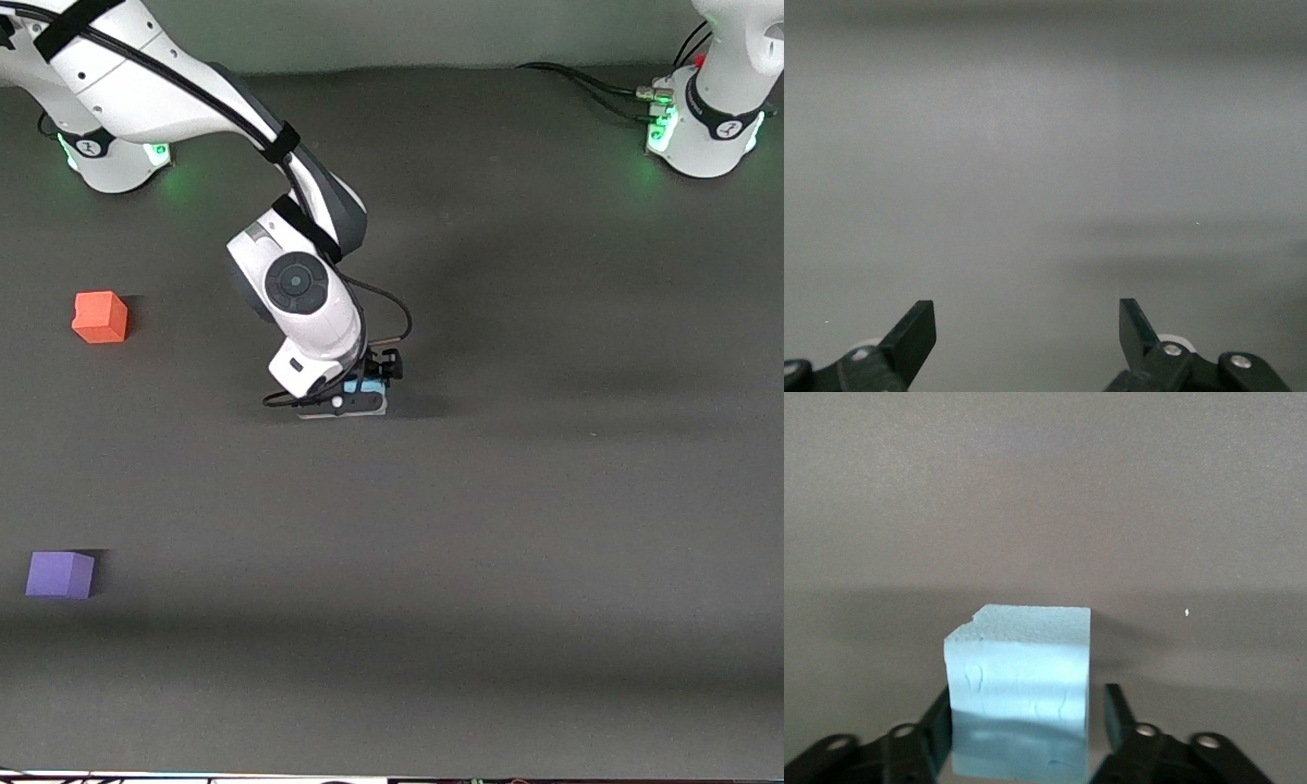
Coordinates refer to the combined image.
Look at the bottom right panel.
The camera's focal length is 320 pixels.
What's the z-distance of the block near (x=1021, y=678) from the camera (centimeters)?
12.0 cm

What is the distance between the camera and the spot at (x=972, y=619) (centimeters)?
18.2 cm

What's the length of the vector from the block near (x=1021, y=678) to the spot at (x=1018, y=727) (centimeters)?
2.0 cm

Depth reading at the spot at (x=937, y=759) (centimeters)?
12.5 cm

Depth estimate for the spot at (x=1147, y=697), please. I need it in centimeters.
18.1 cm

